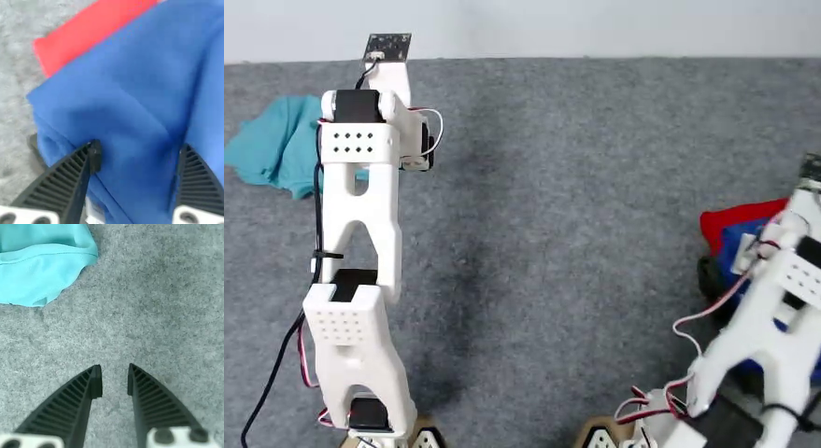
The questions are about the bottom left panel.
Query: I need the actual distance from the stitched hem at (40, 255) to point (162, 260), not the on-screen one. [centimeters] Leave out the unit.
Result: 11.6
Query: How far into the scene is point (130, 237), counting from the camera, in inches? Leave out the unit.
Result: 8.2
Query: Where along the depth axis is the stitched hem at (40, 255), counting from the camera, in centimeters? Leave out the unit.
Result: 17.4
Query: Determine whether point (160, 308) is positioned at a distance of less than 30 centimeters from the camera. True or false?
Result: True
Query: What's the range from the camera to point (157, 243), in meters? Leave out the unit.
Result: 0.210
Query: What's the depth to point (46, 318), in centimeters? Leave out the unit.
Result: 21.7
